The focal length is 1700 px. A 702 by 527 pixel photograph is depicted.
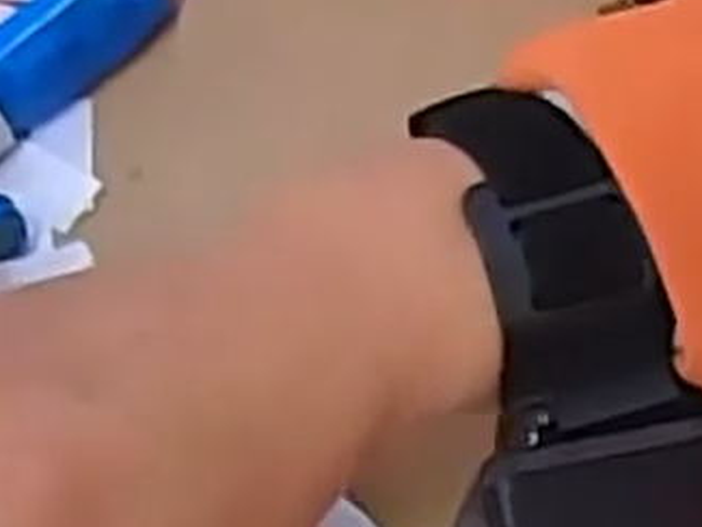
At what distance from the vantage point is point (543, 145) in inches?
12.83

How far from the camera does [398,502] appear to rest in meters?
0.36

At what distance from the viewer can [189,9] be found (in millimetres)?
444

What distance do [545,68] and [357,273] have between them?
0.06 meters

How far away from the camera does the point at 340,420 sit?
0.985 ft

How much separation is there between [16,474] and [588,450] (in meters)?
0.11

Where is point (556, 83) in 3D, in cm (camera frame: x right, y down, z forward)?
(4.0, -3.6, 33.7)

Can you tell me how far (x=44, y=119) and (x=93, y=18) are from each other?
0.03 metres

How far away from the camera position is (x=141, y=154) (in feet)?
1.39

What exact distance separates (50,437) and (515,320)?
3.40 inches

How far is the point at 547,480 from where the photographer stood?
1.017ft

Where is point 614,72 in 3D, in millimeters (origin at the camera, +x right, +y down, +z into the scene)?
(52, -38, 335)

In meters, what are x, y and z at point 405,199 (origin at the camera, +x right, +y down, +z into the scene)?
(0.010, -0.012, 0.326)

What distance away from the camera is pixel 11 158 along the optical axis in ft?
1.38

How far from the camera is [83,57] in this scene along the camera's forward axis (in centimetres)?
42.9

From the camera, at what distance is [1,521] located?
27.6 centimetres
